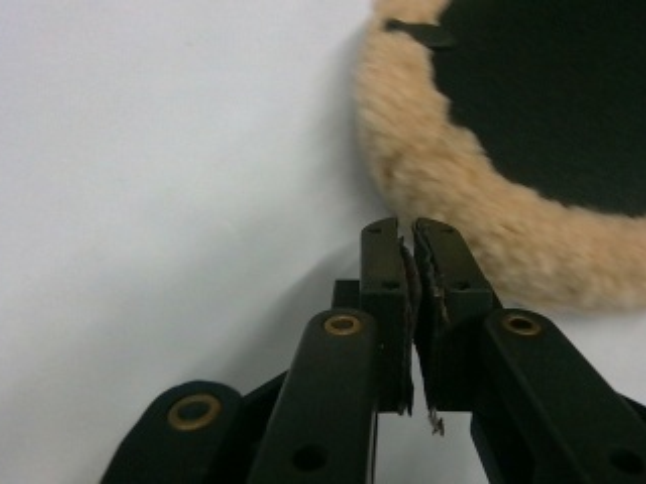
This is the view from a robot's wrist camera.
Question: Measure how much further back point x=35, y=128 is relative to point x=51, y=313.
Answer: Point x=35, y=128 sits deeper in the scene than point x=51, y=313, by 2.3 cm.

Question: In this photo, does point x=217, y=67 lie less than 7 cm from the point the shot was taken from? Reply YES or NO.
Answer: NO

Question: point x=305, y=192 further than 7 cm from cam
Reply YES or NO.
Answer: YES

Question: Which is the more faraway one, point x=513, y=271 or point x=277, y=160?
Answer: Of point x=513, y=271 and point x=277, y=160, the more remote from the camera is point x=277, y=160.

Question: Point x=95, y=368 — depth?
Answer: The distance from the camera to point x=95, y=368 comes out to 11.9 cm.

